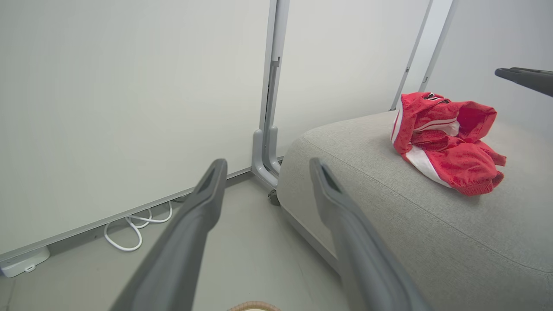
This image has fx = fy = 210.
does the camera sit more than 0.04 m from the spot at pixel x=205, y=191
Answer yes or no.
yes
Could you work out the distance between the spot at pixel x=205, y=191 and the spot at pixel x=42, y=99 (metres)?
about 0.552 m
Give the depth of the spot at pixel x=204, y=286 relative to the camera. Give it in metres.
about 0.521 m
